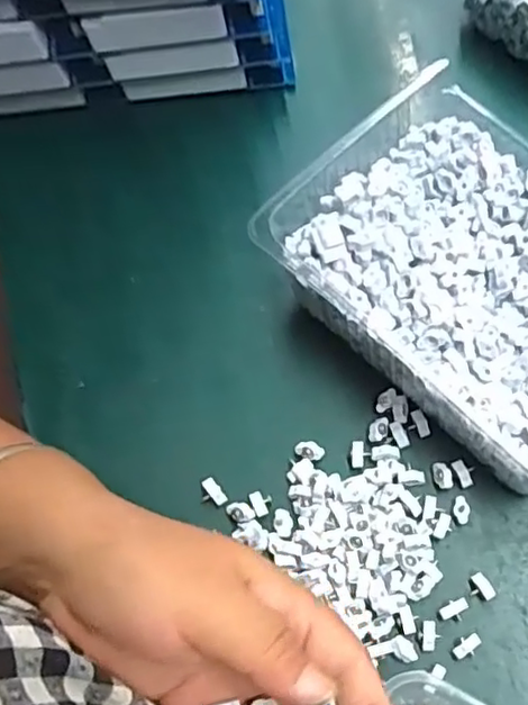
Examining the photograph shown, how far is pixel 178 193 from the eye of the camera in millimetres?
421

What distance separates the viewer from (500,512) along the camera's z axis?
30.3cm

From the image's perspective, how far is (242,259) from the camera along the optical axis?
0.391 m

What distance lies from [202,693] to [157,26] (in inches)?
12.70

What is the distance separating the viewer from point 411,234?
0.329 metres

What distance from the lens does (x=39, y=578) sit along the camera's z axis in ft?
0.804

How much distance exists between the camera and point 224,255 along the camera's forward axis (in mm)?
395

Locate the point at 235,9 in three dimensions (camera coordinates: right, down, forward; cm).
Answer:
(-0.6, -16.0, 39.2)

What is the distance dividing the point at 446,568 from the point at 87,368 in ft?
0.688

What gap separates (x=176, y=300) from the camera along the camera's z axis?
0.388m

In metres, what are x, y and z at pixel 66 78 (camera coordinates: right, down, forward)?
(-0.095, -0.132, 0.425)

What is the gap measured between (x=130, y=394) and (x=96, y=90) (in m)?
0.179

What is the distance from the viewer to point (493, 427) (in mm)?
280

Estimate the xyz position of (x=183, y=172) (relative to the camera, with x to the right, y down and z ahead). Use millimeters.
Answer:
(-38, -92, 428)

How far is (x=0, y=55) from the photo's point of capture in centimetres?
41.3
